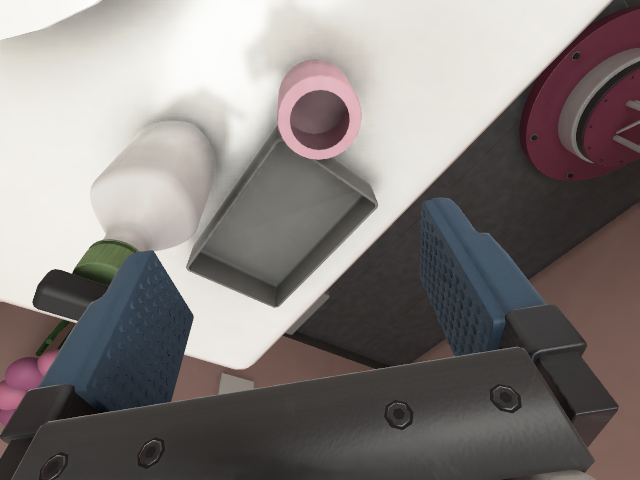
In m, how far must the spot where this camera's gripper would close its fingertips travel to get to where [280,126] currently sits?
0.143

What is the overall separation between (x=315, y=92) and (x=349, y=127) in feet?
0.187

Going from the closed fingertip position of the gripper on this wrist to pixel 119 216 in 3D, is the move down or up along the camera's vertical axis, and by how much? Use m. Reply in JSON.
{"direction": "up", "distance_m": 0.023}

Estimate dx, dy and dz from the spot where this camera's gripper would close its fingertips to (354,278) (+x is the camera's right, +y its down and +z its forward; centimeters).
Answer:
(17.2, 17.2, 148.3)

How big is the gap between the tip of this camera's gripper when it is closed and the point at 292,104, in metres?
0.143

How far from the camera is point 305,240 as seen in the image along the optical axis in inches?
14.55

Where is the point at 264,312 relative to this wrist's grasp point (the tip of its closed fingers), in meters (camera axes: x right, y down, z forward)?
(-0.062, 0.084, 0.309)

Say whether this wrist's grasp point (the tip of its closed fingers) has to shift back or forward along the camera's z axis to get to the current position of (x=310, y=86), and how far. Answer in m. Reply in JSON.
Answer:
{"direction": "forward", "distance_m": 0.095}

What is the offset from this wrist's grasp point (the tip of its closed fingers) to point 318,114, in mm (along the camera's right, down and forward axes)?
(8, -115, 157)

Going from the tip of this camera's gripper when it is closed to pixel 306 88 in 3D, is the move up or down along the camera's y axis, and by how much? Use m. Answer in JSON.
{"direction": "up", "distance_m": 0.109}

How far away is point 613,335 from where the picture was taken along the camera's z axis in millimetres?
1336

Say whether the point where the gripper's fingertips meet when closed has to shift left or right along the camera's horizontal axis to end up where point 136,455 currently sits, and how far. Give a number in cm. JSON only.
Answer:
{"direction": "left", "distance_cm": 2.3}

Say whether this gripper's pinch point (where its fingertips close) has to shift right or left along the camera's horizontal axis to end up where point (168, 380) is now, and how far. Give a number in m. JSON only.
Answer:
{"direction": "left", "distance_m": 0.042}

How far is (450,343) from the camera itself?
0.112m

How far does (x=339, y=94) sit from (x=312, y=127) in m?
0.068

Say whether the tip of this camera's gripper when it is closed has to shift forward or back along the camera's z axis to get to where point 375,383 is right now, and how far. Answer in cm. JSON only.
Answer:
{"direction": "back", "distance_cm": 6.8}

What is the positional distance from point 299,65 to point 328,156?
2.79 inches

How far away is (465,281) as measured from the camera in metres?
0.089

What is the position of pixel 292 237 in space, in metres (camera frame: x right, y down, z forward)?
(-0.029, -0.003, 0.366)

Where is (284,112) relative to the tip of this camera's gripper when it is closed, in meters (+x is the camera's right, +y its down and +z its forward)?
(-0.015, -0.097, 0.104)
